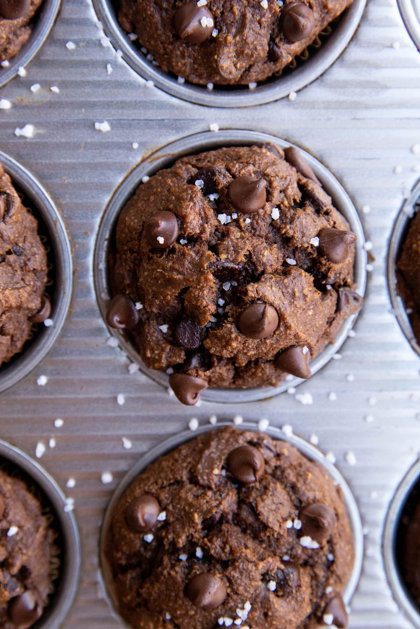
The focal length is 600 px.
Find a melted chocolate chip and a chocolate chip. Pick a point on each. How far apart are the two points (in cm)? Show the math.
Melted chocolate chip: at (207, 591), depth ≈ 15.4 cm
Chocolate chip: at (247, 194), depth ≈ 15.2 cm
Offset in the image plane ≈ 10.2 cm
Depth offset = 15.4 − 15.2 = 0.2 cm
Distance = √(offset in the image plane² + depth offset²) = √(10.2² + 0.2²) = 10.2 cm
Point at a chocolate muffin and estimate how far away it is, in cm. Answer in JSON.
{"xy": [231, 270], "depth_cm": 15.6}
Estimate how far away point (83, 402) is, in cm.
18.2
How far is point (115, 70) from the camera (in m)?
0.175
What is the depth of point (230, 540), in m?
0.163
